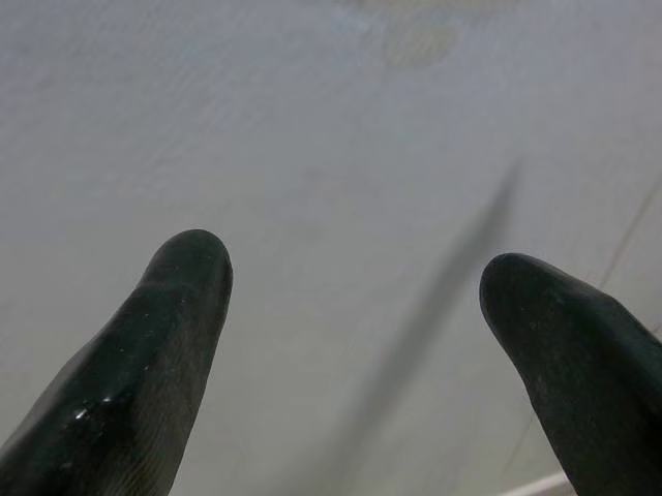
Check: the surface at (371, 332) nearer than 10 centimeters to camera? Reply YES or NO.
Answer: NO
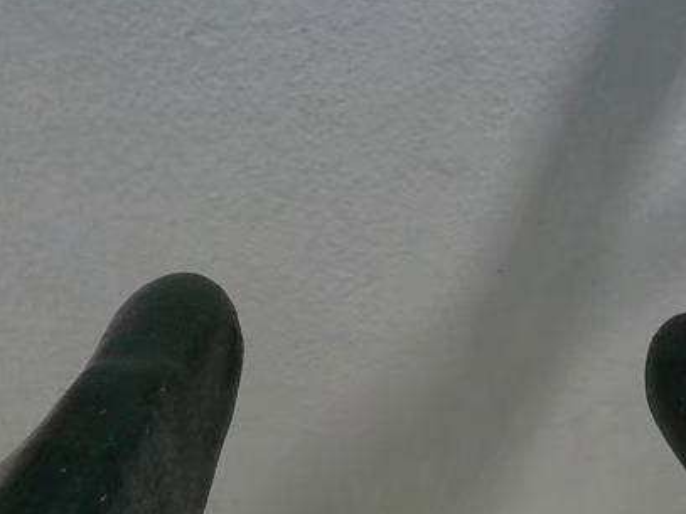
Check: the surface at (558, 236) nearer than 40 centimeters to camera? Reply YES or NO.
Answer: YES
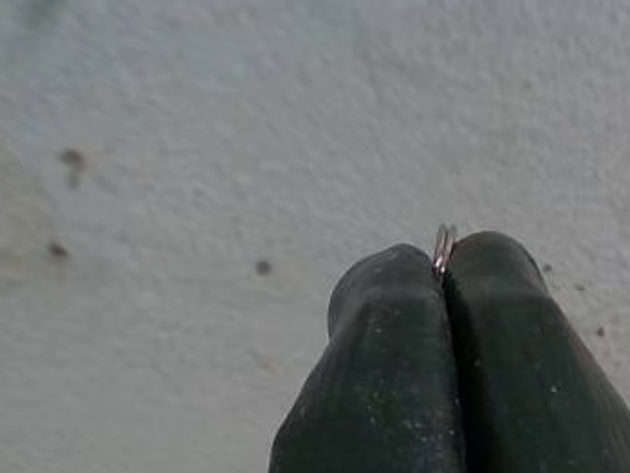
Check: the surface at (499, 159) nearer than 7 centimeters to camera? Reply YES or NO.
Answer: NO
